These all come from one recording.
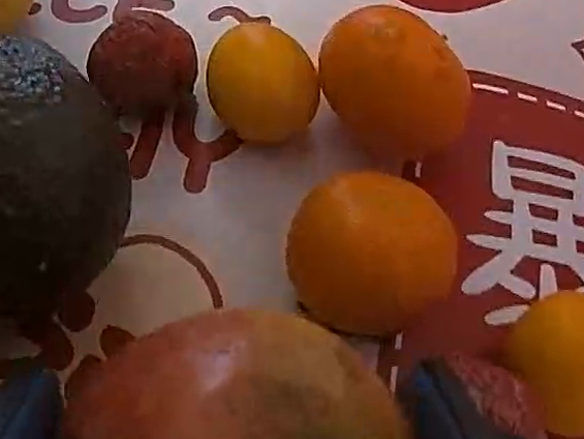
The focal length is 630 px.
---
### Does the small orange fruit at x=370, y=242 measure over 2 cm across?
yes

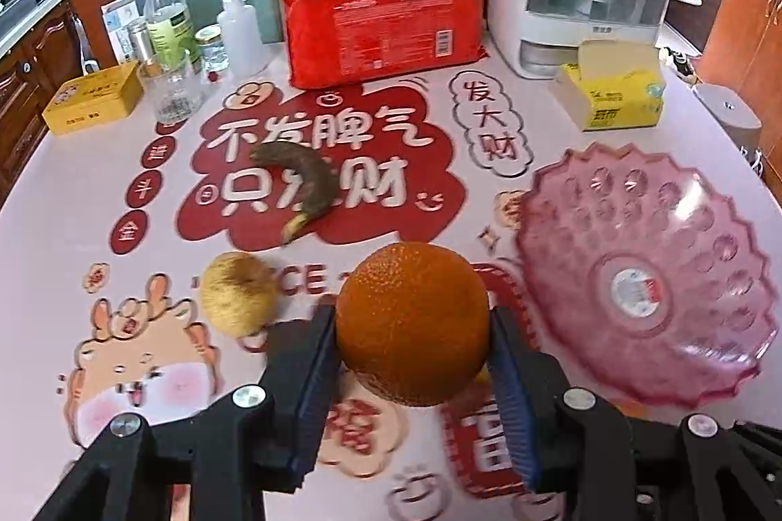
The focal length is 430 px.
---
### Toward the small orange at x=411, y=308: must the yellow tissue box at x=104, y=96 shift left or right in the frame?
right

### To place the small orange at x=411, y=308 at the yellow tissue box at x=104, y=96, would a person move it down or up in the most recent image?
up

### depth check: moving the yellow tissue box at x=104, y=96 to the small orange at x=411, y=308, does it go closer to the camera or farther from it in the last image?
closer

